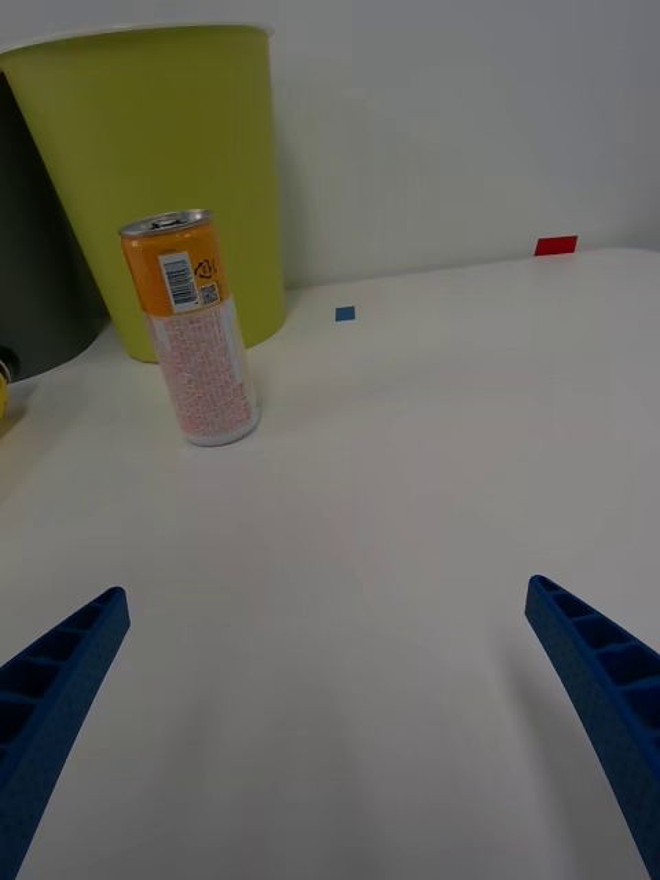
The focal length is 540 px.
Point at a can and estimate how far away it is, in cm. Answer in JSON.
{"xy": [179, 279], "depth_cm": 28.3}
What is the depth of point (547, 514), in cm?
25.3
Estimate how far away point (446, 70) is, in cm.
49.9
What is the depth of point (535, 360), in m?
0.39
